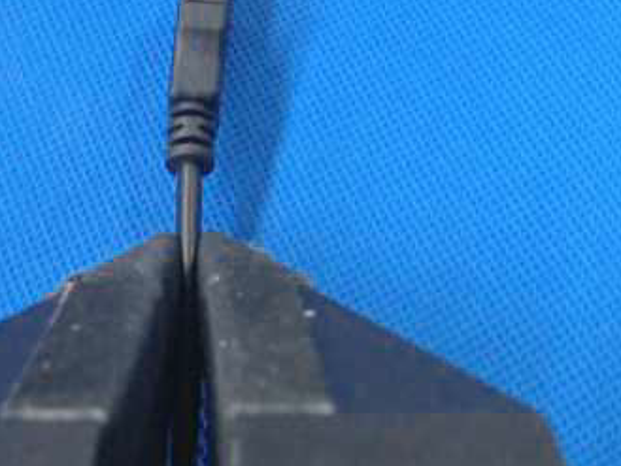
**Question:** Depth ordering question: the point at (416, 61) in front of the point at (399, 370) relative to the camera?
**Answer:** No.

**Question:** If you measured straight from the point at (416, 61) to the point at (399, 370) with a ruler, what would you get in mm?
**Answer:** 89 millimetres.

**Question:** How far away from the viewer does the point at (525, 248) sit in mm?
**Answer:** 165 millimetres.

